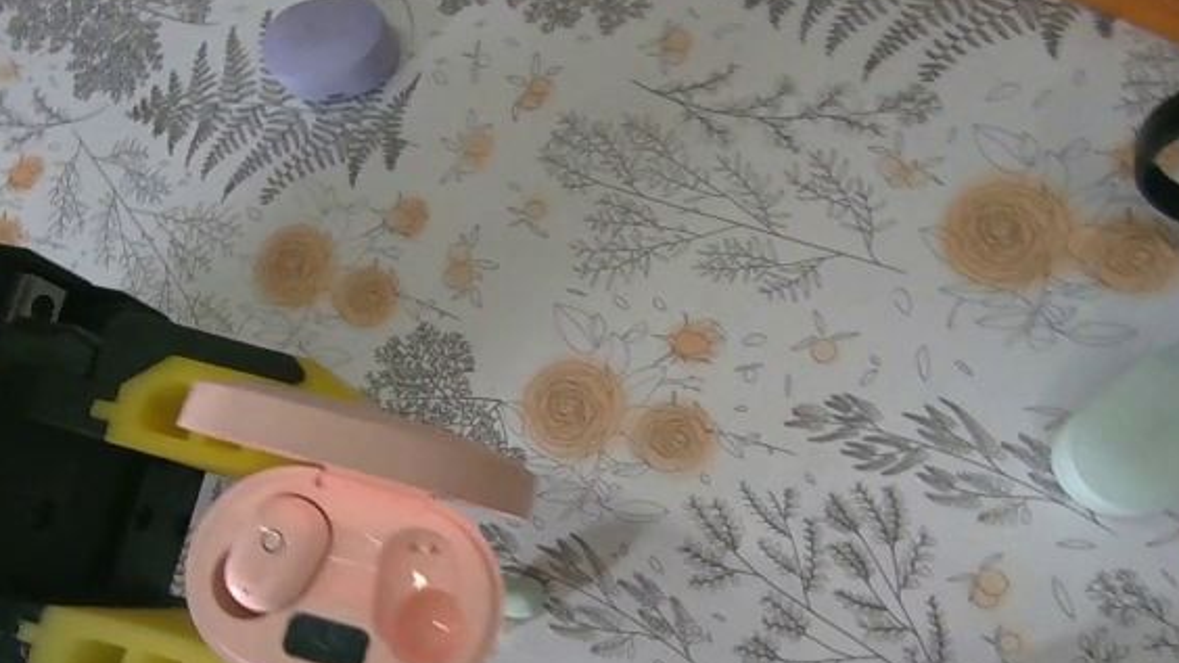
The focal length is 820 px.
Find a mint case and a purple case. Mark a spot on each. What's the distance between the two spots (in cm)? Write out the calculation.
Mint case: pixel (1131, 431), depth ≈ 25.3 cm
Purple case: pixel (335, 44), depth ≈ 35.8 cm
Offset in the image plane ≈ 32.5 cm
Depth offset = 35.8 - 25.3 = 10.5 cm
Total distance = √(offset in the image plane² + depth offset²) = √(32.5² + 10.5²) = 34.2 cm
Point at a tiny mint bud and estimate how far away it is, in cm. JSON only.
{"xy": [521, 601], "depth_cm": 31.1}
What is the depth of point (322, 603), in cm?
14.7
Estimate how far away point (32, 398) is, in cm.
15.5
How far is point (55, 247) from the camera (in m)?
0.407
